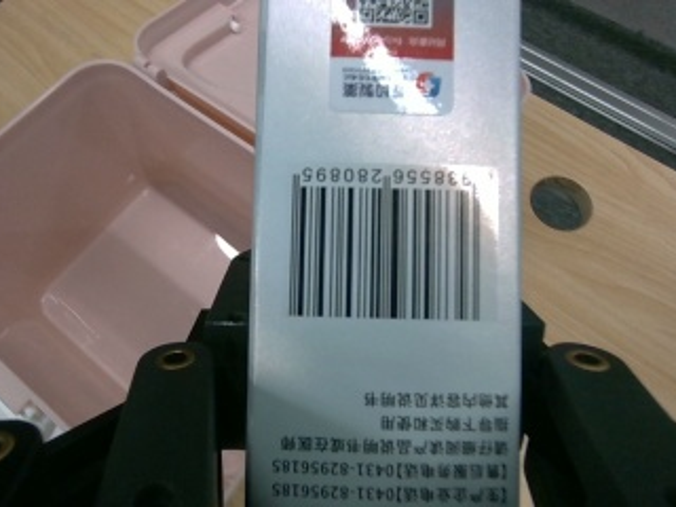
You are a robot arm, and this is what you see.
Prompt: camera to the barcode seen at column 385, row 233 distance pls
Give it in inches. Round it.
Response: Close to 3 in.

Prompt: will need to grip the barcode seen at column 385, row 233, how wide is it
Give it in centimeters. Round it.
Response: It measures about 3 cm.

